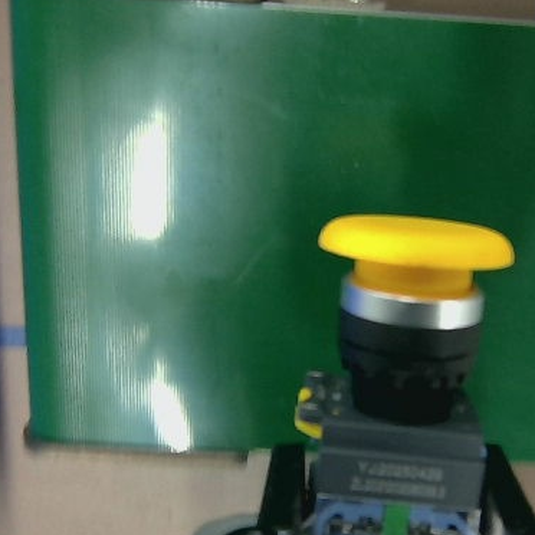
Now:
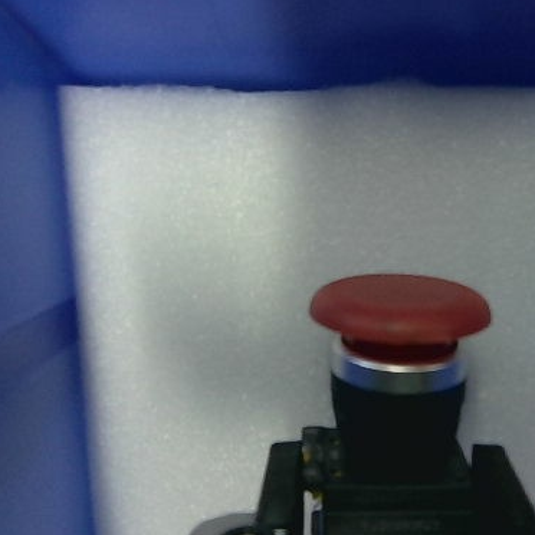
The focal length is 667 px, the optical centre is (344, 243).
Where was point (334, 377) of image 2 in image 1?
moved
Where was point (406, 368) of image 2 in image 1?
moved
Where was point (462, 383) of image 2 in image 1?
moved
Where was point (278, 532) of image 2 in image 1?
on the gripper
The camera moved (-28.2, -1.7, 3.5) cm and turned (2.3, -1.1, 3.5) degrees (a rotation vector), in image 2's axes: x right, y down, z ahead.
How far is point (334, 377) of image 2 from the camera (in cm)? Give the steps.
In image 1: it moved, so can't triangulate
Depth by eye ~ 14.9 cm
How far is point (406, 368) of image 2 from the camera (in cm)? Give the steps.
In image 1: it moved, so can't triangulate
Depth by eye ~ 13.6 cm
